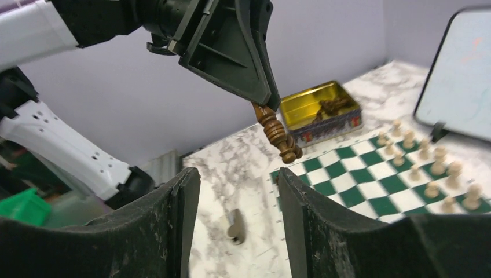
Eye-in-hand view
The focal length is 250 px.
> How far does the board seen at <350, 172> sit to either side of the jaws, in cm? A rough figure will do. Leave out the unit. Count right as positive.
21
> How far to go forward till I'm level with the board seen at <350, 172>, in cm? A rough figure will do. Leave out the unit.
18
